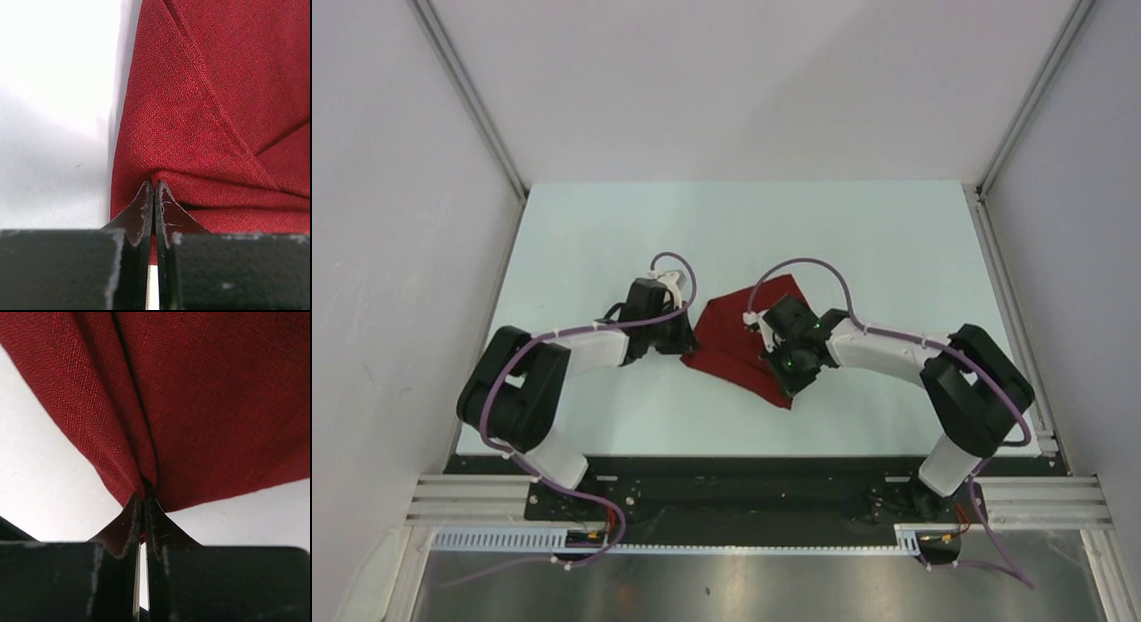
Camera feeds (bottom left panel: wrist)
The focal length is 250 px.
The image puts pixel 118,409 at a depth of 13.4 cm.
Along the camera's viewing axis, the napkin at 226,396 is 13.5 cm out.
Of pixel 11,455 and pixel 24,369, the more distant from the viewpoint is pixel 11,455.
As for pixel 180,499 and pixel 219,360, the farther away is pixel 180,499.
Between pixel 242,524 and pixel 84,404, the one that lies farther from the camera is pixel 242,524.
